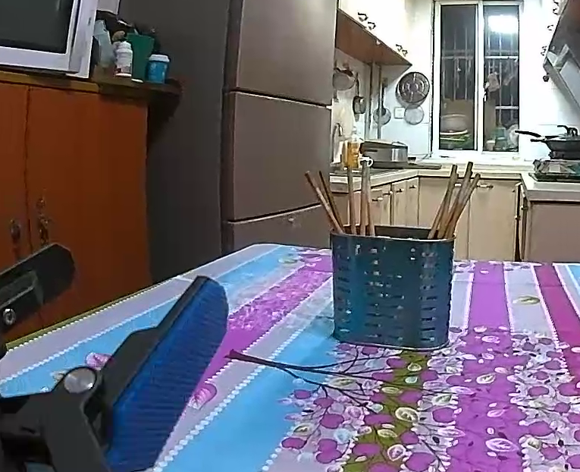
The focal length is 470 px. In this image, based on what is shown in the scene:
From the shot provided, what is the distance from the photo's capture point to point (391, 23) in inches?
116.83

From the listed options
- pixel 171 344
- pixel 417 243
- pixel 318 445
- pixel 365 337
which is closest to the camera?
pixel 171 344

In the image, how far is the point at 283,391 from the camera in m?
0.46

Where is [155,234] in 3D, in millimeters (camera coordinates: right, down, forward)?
(-424, 7, 1417)

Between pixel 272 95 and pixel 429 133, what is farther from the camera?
pixel 429 133

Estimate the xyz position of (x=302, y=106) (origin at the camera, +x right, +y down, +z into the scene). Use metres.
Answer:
(0.035, -0.411, 1.459)

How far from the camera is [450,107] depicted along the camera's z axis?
3643mm

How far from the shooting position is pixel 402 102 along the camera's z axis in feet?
12.05

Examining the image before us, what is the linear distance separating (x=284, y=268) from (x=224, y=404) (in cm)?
48.2

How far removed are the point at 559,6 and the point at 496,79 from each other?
1.80 metres

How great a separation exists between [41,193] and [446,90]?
345.9cm

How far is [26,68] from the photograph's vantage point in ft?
2.84

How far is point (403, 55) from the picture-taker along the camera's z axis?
3.24 meters

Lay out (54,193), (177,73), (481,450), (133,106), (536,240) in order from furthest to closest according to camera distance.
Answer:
(536,240) > (177,73) > (133,106) > (54,193) > (481,450)

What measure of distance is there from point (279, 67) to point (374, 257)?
946mm

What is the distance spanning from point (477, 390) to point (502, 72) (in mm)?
3694

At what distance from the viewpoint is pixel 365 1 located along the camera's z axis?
2427mm

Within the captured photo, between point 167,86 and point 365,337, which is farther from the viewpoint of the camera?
point 167,86

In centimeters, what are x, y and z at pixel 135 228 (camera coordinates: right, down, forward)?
(-43.8, -0.5, 126.2)

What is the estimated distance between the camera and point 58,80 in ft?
3.14

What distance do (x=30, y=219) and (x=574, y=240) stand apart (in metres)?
1.88

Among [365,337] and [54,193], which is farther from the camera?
[54,193]

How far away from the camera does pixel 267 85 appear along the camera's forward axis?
4.211 ft
